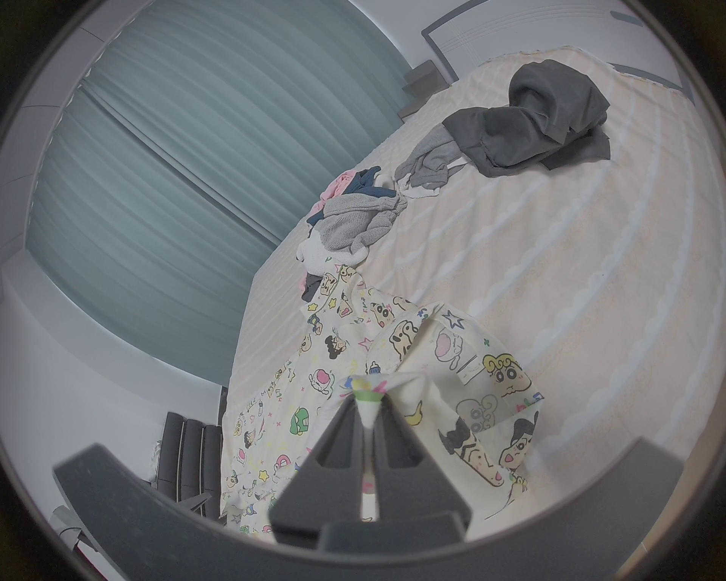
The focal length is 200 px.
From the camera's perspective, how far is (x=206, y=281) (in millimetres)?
1240

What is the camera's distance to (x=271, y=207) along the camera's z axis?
1181 mm

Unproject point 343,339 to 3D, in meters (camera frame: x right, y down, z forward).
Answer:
(-0.029, 0.072, 0.289)

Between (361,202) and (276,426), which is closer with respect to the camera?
(276,426)

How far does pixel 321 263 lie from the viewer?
407 millimetres

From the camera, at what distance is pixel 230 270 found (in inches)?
50.44

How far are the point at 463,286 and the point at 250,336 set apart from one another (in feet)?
2.42

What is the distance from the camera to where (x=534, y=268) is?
0.580 feet

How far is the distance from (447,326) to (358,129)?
1.49 meters

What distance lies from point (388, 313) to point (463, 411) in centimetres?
15.5

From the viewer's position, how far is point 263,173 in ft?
3.47

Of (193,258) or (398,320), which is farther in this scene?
(193,258)

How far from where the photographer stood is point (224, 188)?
998mm

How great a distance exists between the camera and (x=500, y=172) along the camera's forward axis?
0.27 meters

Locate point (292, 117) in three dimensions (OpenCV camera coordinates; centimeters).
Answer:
(-44.1, -109.0, 94.3)

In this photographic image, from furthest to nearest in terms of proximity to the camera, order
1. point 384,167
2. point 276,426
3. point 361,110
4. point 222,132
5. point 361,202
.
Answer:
point 361,110 > point 222,132 > point 384,167 > point 361,202 > point 276,426

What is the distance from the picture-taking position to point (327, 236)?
414 mm

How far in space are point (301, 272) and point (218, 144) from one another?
43.55 inches

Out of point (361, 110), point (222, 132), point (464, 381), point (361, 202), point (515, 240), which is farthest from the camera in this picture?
point (361, 110)

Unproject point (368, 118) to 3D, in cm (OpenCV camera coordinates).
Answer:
(4.1, -122.0, 111.2)

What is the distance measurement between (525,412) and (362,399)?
140mm

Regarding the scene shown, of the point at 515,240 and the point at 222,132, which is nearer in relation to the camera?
the point at 515,240

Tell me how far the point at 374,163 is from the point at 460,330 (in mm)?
867
